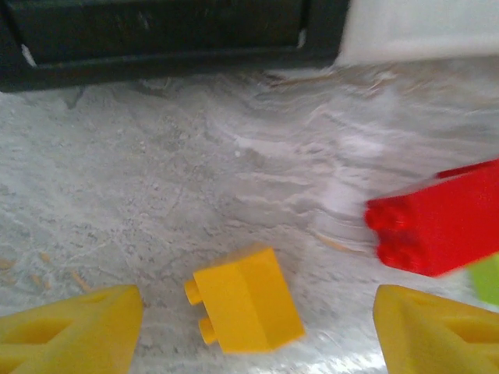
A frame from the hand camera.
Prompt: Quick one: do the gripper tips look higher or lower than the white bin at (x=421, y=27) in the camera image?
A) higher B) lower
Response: B

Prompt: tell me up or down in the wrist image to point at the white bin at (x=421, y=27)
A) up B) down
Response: A

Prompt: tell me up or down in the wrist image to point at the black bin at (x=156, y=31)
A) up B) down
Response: A

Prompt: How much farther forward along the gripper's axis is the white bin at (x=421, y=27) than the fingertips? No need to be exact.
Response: 2 inches

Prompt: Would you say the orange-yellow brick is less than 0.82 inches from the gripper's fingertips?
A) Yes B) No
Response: A

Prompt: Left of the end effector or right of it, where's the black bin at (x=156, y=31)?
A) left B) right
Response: A

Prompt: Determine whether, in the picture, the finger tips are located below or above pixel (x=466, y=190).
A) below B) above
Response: A

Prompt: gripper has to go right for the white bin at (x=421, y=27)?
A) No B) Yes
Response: B

